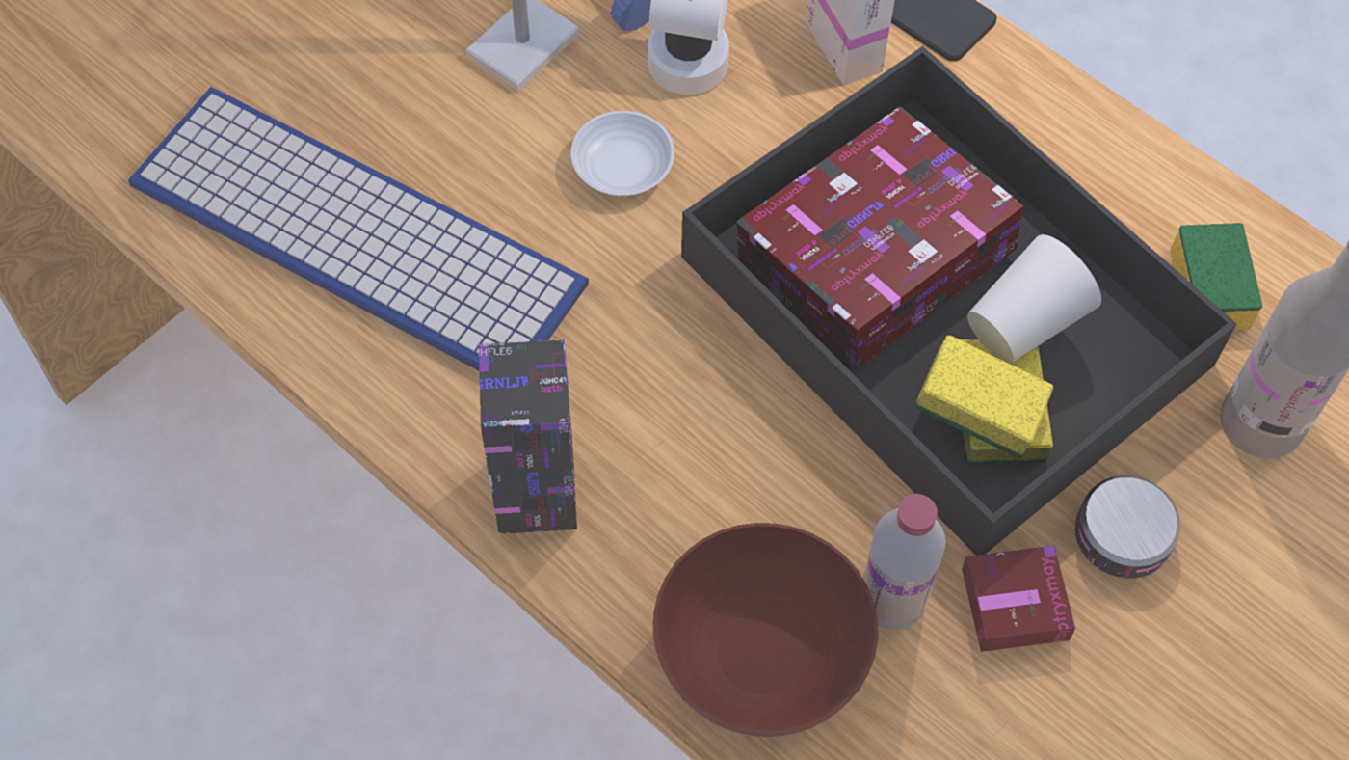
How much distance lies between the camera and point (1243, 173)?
2.887 m

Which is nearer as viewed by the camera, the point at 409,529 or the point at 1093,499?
the point at 1093,499

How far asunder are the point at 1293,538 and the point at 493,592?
119.8 centimetres

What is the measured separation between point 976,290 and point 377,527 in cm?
111.1

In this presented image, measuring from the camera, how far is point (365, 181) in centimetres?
179.7

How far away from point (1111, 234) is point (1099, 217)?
0.019 meters

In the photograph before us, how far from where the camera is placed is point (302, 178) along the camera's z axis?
1.799 meters

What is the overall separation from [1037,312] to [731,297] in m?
0.279

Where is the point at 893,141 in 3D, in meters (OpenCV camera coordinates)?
(0.204, -0.222, 1.759)

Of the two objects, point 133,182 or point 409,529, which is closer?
point 133,182

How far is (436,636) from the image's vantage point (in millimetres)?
2510

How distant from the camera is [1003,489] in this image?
1660 millimetres

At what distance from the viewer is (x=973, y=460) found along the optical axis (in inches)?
65.49

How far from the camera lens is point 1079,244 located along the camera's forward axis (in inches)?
70.02

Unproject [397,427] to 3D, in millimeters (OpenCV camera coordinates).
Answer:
(-247, 43, 1687)

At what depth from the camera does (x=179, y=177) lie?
179.4cm

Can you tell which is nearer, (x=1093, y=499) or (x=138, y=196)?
(x=1093, y=499)
